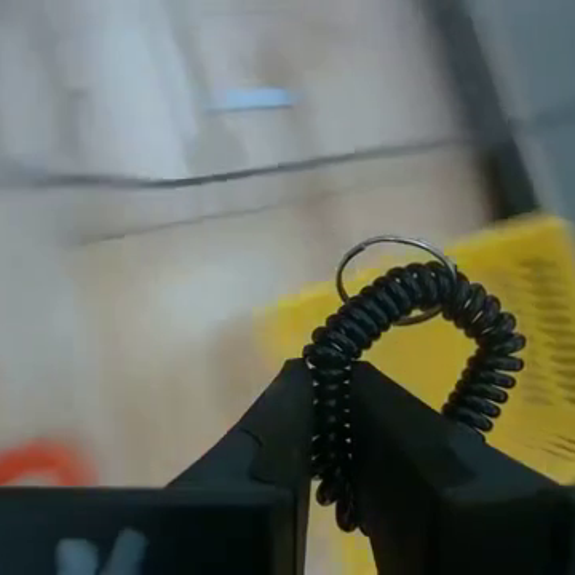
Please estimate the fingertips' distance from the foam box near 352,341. Not in view
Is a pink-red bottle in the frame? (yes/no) No
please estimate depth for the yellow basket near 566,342 About 9.7 in
